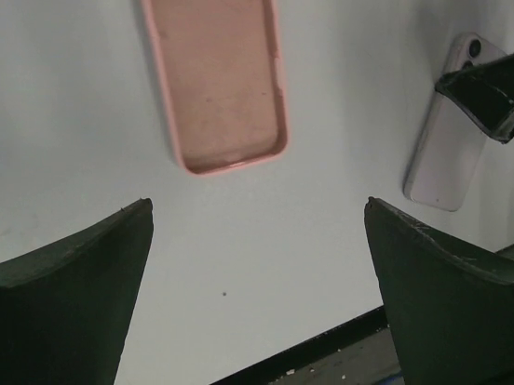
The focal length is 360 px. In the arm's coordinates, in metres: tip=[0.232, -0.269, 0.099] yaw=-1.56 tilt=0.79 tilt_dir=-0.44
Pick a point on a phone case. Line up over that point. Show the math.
Phone case: at (210, 19)
Where the gripper would land: (202, 163)
Offset right in the image ≈ 0.007 m
Offset up in the image ≈ 0.086 m
Image right, in the arm's axes = (cos(yaw), sin(yaw)) = (cos(-1.56), sin(-1.56)) = (0.011, -1.000)
Image up, in the arm's axes = (-sin(yaw), cos(yaw)) = (1.000, 0.011)
Move = offset right · image right + offset up · image up = 0.007 · (0.011, -1.000) + 0.086 · (1.000, 0.011) = (0.086, -0.006) m
Goal = tip + move = (0.232, -0.269) + (0.086, -0.006) = (0.318, -0.275) m
Distance to move = √(0.086² + (-0.006)²) = 0.086 m
Already lined up (within 0.02 m)? 0.086 ≥ 0.02, so no
